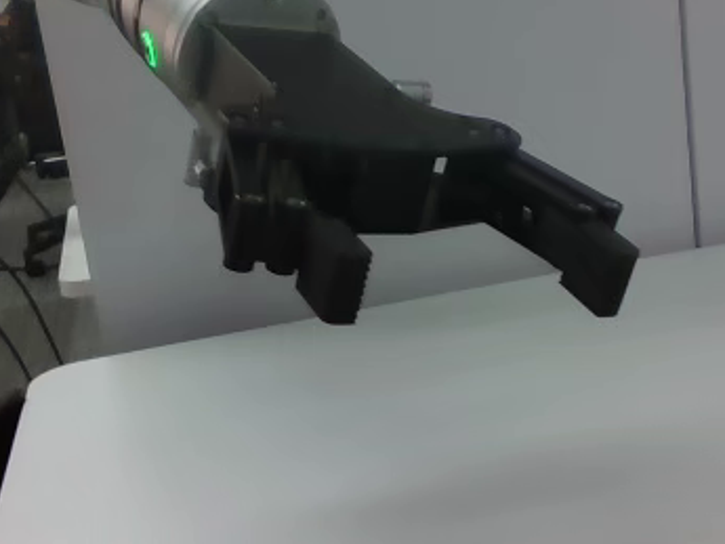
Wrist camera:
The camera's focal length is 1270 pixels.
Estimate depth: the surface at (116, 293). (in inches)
It's 32.6 inches away.
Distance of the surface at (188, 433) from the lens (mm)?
Roughly 654 millimetres from the viewpoint.
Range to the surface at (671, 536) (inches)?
Close to 19.1 inches.
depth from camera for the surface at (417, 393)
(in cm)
The surface at (417, 393) sits about 66.5 centimetres away.
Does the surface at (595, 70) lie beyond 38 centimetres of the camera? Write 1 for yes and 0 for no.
1
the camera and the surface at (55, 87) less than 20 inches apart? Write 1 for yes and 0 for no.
0
